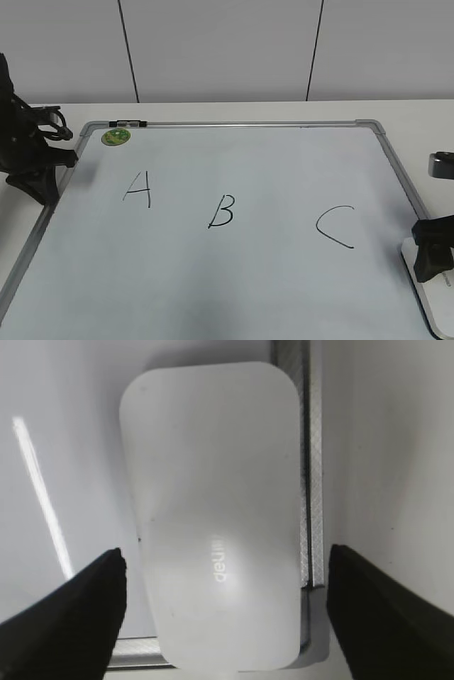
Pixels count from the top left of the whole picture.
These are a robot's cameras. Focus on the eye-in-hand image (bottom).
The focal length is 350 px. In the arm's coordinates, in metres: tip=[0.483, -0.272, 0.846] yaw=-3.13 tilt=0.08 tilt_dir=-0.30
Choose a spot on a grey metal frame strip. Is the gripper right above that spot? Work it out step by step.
Grey metal frame strip: pixel (306, 482)
Going straight down, the gripper lands at: (228, 539)
Gap right in the picture ≈ 0.035 m
Gap up in the picture ≈ 0.015 m
Picture right, in the arm's axes = (cos(yaw), sin(yaw)) = (cos(-3.13), sin(-3.13)) = (-1.000, -0.012)
Picture up, in the arm's axes = (-sin(yaw), cos(yaw)) = (0.012, -1.000)
Move = gap right · picture right + gap up · picture up = 0.035 · (-1.000, -0.012) + 0.015 · (0.012, -1.000) = (-0.035, -0.015) m
Goal = tip + move = (0.483, -0.272) + (-0.035, -0.015) = (0.448, -0.287) m
Length of the move = √((-0.035)² + (-0.015)²) = 0.038 m
Lined up (within 0.02 m)? 0.038 ≥ 0.02, so no
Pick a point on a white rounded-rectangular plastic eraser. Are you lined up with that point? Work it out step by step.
White rounded-rectangular plastic eraser: pixel (213, 518)
Going straight down, the gripper lands at: (228, 539)
Gap right in the picture ≈ -0.006 m
Gap up in the picture ≈ 0.009 m
Picture right, in the arm's axes = (cos(yaw), sin(yaw)) = (cos(-3.13), sin(-3.13)) = (-1.000, -0.012)
Picture up, in the arm's axes = (-sin(yaw), cos(yaw)) = (0.012, -1.000)
Move = gap right · picture right + gap up · picture up = -0.006 · (-1.000, -0.012) + 0.009 · (0.012, -1.000) = (0.006, -0.009) m
Goal = tip + move = (0.483, -0.272) + (0.006, -0.009) = (0.489, -0.281) m
Length of the move = √(0.006² + (-0.009)²) = 0.011 m
Lined up (within 0.02 m)? 0.011 < 0.02, so yes
